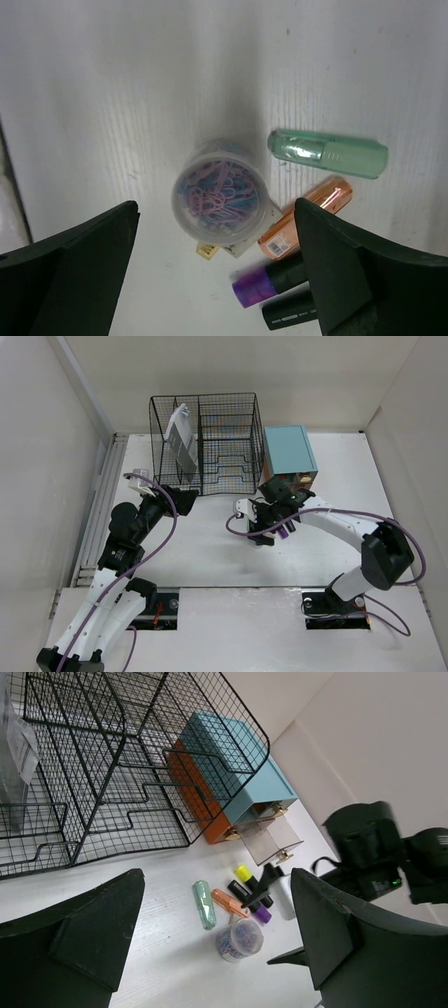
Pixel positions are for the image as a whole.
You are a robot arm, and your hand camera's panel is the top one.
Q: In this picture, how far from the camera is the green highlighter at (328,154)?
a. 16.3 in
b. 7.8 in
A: b
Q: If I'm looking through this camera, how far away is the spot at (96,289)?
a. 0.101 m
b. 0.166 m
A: a
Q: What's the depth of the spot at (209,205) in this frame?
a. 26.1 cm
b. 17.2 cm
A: b
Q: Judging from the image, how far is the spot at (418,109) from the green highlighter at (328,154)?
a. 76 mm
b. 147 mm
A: a
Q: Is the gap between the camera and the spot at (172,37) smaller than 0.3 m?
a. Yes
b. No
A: a
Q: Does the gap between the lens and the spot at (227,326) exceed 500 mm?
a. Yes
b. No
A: b
